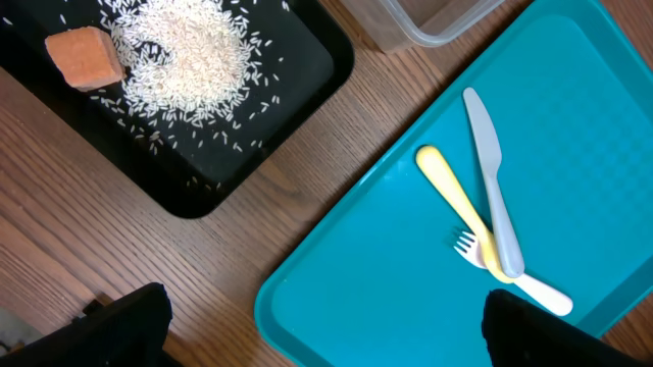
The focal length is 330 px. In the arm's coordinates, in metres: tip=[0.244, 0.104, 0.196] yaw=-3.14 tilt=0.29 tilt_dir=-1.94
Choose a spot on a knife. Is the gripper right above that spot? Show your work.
Knife: pixel (486, 139)
Going straight down, the gripper lands at: (301, 180)
Error right in the image ≈ 0.165 m
Error up in the image ≈ 0.039 m
Image right, in the arm's axes = (cos(yaw), sin(yaw)) = (cos(-3.14), sin(-3.14)) = (-1.000, -0.002)
Image up, in the arm's axes = (-sin(yaw), cos(yaw)) = (0.002, -1.000)
Move = error right * image right + error up * image up = 0.165 * (-1.000, -0.002) + 0.039 * (0.002, -1.000) = (-0.165, -0.039) m
Target = tip + move = (0.244, 0.104) + (-0.165, -0.039) = (0.079, 0.065) m
Distance to move = sqrt((-0.165)^2 + (-0.039)^2) = 0.170 m
Lined up (within 0.02 m)? 0.170 >= 0.02, so no
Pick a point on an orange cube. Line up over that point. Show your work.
Orange cube: pixel (80, 47)
Going straight down, the gripper lands at: (301, 180)
Error right in the image ≈ -0.158 m
Error up in the image ≈ 0.101 m
Image right, in the arm's axes = (cos(yaw), sin(yaw)) = (cos(-3.14), sin(-3.14)) = (-1.000, -0.002)
Image up, in the arm's axes = (-sin(yaw), cos(yaw)) = (0.002, -1.000)
Move = error right * image right + error up * image up = -0.158 * (-1.000, -0.002) + 0.101 * (0.002, -1.000) = (0.158, -0.101) m
Target = tip + move = (0.244, 0.104) + (0.158, -0.101) = (0.402, 0.003) m
Distance to move = sqrt(0.158^2 + (-0.101)^2) = 0.188 m
Lined up to begin with (within 0.02 m)? 0.188 >= 0.02, so no
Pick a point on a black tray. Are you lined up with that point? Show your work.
Black tray: pixel (189, 176)
Going straight down, the gripper lands at: (301, 180)
Error right in the image ≈ -0.096 m
Error up in the image ≈ 0.004 m
Image right, in the arm's axes = (cos(yaw), sin(yaw)) = (cos(-3.14), sin(-3.14)) = (-1.000, -0.002)
Image up, in the arm's axes = (-sin(yaw), cos(yaw)) = (0.002, -1.000)
Move = error right * image right + error up * image up = -0.096 * (-1.000, -0.002) + 0.004 * (0.002, -1.000) = (0.096, -0.004) m
Target = tip + move = (0.244, 0.104) + (0.096, -0.004) = (0.340, 0.100) m
Distance to move = sqrt(0.096^2 + (-0.004)^2) = 0.096 m
Lined up (within 0.02 m)? 0.096 >= 0.02, so no
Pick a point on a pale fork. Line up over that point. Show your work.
Pale fork: pixel (552, 299)
Going straight down, the gripper lands at: (301, 180)
Error right in the image ≈ 0.255 m
Error up in the image ≈ -0.122 m
Image right, in the arm's axes = (cos(yaw), sin(yaw)) = (cos(-3.14), sin(-3.14)) = (-1.000, -0.002)
Image up, in the arm's axes = (-sin(yaw), cos(yaw)) = (0.002, -1.000)
Move = error right * image right + error up * image up = 0.255 * (-1.000, -0.002) + (-0.122) * (0.002, -1.000) = (-0.255, 0.121) m
Target = tip + move = (0.244, 0.104) + (-0.255, 0.121) = (-0.011, 0.225) m
Distance to move = sqrt((-0.255)^2 + 0.121^2) = 0.282 m
Lined up to begin with (within 0.02 m)? 0.282 >= 0.02, so no
